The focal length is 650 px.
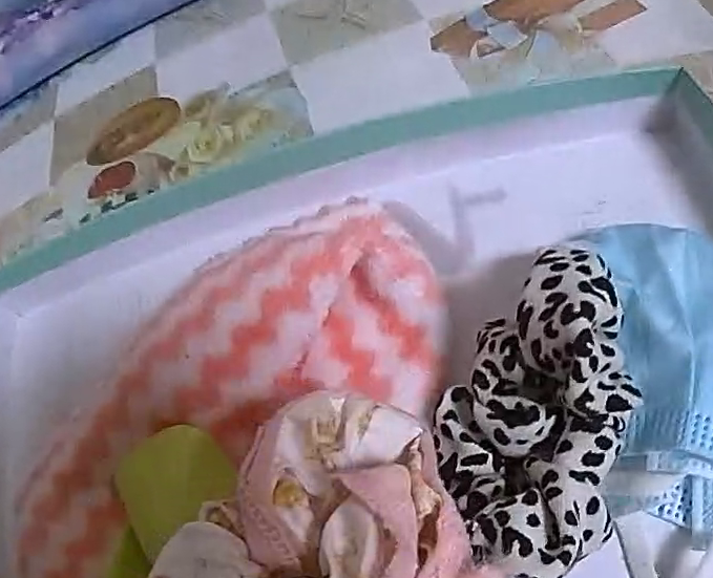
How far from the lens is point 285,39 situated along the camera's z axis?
313mm

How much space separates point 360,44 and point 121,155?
0.411 ft

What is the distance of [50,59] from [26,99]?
0.030 metres

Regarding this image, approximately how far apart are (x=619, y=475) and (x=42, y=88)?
1.273 ft

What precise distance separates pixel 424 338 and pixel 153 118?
0.200 metres

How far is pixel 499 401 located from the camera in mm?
156

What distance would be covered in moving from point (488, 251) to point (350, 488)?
0.117 m

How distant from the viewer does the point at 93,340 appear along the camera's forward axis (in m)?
0.243

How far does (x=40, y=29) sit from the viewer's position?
34.8 centimetres

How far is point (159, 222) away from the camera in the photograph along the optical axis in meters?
0.242

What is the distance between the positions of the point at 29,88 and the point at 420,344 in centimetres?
33.2

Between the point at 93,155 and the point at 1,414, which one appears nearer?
the point at 1,414

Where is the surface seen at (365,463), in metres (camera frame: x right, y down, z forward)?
(0.002, 0.037, 0.132)

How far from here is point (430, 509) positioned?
0.122m

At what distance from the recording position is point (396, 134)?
228 millimetres

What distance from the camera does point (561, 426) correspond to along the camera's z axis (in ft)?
0.480

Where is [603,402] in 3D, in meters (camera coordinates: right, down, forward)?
(0.056, 0.024, 0.137)

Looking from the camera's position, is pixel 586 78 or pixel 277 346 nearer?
pixel 277 346

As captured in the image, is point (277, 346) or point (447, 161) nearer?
point (277, 346)

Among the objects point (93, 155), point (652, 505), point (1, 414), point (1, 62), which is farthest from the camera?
point (1, 62)

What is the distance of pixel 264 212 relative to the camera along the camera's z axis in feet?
0.800

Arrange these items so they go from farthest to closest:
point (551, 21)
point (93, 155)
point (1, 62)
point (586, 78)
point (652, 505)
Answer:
point (1, 62) → point (93, 155) → point (551, 21) → point (586, 78) → point (652, 505)

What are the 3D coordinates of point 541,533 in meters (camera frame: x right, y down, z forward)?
(0.041, 0.052, 0.129)
